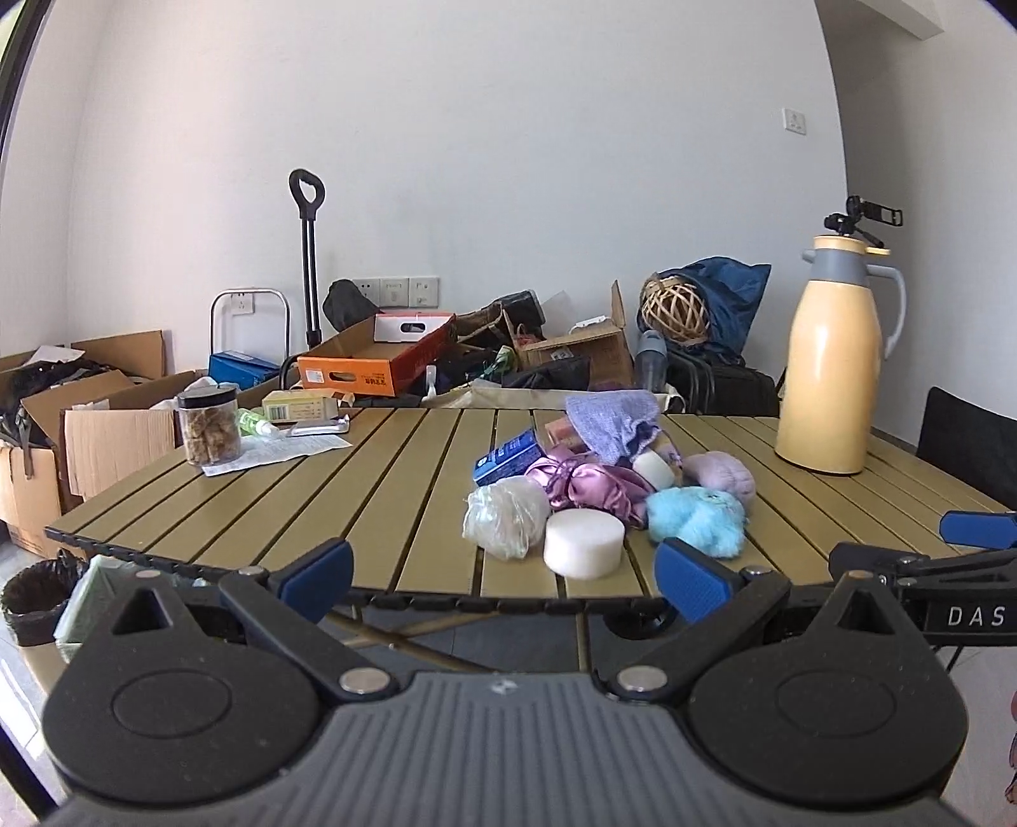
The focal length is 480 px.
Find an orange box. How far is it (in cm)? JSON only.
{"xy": [354, 363], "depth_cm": 84.6}
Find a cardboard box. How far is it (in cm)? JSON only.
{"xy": [602, 343], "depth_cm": 95.8}
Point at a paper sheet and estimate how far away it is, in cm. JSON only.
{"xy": [259, 449], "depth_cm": 58.9}
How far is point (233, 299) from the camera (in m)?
1.28
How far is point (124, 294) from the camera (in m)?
1.24
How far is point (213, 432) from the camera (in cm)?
52.3
